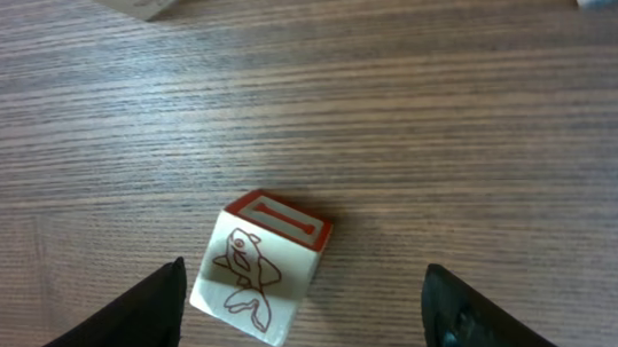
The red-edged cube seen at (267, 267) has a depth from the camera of 9.8 centimeters.
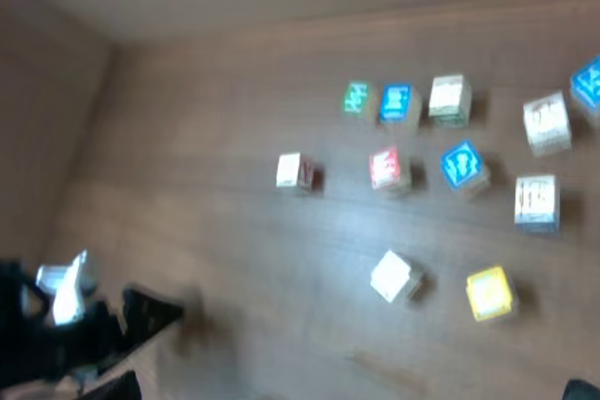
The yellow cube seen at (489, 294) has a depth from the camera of 34.2 centimeters.
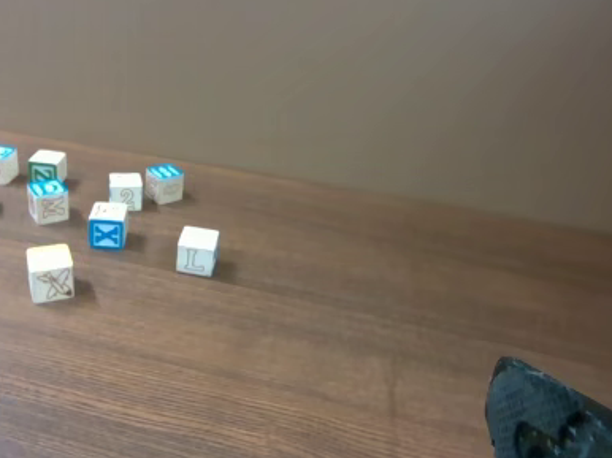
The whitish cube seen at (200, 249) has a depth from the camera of 41.9 centimeters.
